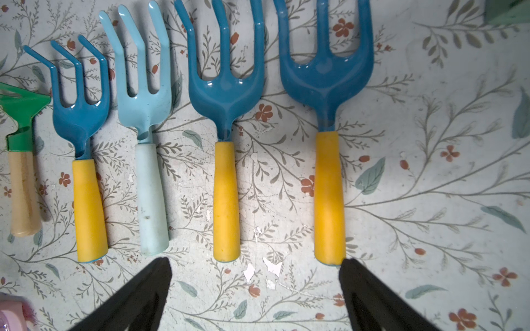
To grasp the hand fork at 321,83, the jaws have to slide right.
To be in line with the pale blue hand rake at 144,109, the fingertips should slide 116 mm left.
In the gripper's own frame, the pale blue hand rake at 144,109's up/down displacement from the approach line is 48 mm up.
Projected onto the approach axis, the distance from the fingertips to the hand fork at 321,83 comes to 104 mm.
